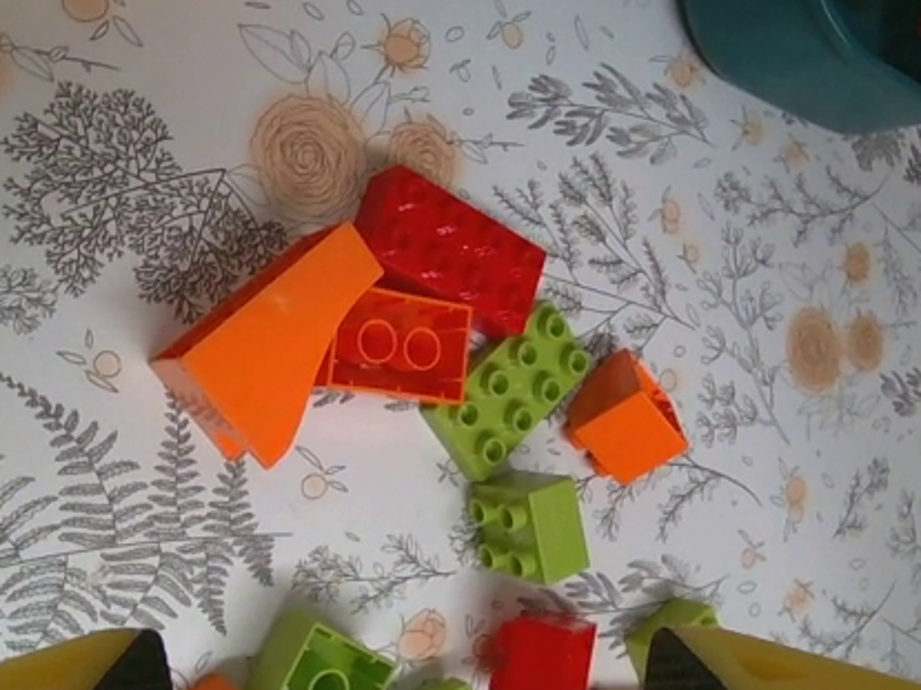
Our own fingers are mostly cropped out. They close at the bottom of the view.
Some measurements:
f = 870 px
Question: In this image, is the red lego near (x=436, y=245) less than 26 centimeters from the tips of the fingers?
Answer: yes

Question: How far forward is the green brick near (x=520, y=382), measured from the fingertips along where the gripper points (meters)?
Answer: 0.196 meters.

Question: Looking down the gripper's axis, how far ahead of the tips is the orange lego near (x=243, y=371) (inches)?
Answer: Close to 5.2 inches.

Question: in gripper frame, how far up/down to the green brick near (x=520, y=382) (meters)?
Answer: Move 0.069 meters down.

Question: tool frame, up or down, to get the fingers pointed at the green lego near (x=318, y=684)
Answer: Move down.

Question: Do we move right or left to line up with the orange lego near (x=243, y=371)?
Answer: From what I can see, left.

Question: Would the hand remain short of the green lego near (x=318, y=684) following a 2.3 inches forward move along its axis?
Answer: yes

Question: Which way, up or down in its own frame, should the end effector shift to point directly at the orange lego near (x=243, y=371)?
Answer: It's down in the gripper's frame.

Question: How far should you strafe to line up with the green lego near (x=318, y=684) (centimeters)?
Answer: My estimate is 2.4 centimeters left.

